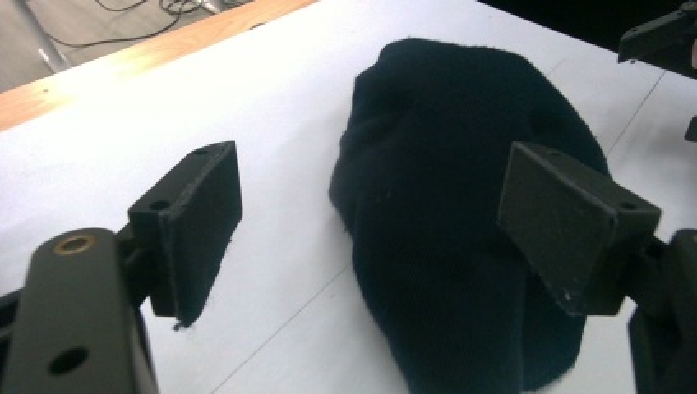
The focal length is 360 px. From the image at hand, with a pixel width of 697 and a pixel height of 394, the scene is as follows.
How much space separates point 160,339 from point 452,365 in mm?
163

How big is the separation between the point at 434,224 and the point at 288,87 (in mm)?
247

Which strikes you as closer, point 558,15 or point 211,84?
point 211,84

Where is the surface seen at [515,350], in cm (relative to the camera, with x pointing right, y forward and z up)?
(7.5, 16.0, -6.9)

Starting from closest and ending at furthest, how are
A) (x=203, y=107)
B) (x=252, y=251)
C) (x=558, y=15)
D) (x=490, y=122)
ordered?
(x=490, y=122) < (x=252, y=251) < (x=203, y=107) < (x=558, y=15)

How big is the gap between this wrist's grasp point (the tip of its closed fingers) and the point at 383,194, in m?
0.080

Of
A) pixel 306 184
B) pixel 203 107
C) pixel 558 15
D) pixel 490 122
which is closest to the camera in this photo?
pixel 490 122

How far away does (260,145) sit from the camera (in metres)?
0.308

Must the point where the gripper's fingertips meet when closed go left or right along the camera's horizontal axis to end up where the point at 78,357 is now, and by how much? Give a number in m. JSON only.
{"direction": "left", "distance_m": 0.041}

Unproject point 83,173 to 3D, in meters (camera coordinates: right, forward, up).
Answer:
(-0.210, 0.280, 0.019)

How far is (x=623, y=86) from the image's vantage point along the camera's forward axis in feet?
1.269

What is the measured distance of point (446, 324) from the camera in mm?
157

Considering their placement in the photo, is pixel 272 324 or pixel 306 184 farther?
pixel 306 184

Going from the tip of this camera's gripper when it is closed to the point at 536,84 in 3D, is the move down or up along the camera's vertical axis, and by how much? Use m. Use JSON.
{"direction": "up", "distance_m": 0.064}

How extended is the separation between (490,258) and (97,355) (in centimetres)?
15.2

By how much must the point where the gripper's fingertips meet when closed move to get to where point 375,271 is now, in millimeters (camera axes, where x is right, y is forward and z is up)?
(9, 68, -41)

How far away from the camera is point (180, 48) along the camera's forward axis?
432 mm

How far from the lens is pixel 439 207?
0.175 metres

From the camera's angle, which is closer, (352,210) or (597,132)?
(352,210)

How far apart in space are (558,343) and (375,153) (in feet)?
0.480

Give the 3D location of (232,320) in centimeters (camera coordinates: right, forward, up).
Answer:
(-7.0, 21.4, -7.5)

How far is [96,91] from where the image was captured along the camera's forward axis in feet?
1.226

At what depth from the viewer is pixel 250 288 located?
227 millimetres

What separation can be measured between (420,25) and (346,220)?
339mm

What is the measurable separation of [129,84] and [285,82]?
0.507ft

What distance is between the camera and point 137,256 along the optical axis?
2.70 inches

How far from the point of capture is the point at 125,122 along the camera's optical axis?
319 millimetres
